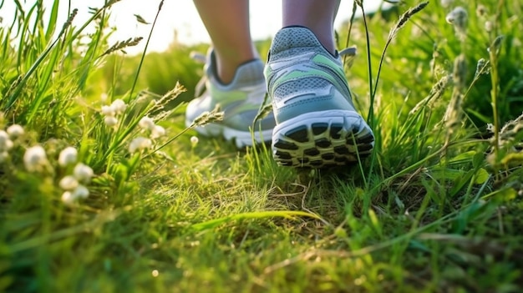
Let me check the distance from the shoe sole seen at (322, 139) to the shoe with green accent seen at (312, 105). My estimate is 3.4 centimeters.
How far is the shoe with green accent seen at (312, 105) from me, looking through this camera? Roughly 72.6 centimeters from the viewpoint.
